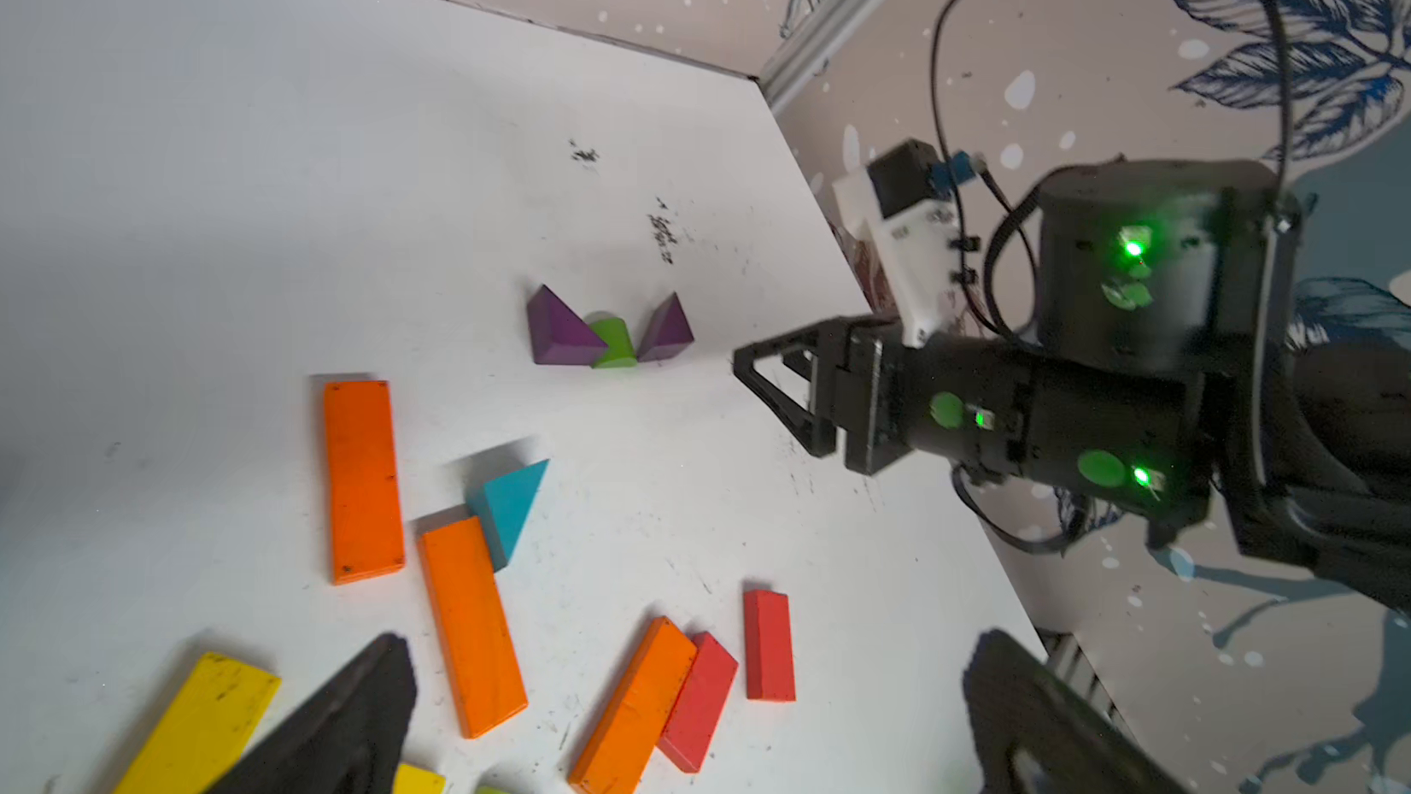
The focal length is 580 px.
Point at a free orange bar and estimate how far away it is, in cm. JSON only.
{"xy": [364, 484], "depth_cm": 27.5}
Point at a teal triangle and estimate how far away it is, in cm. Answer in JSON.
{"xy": [512, 504], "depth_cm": 29.8}
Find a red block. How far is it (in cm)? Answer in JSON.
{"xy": [699, 702], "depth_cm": 32.9}
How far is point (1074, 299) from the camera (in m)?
0.21
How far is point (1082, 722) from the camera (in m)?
0.07
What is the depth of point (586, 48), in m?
0.57
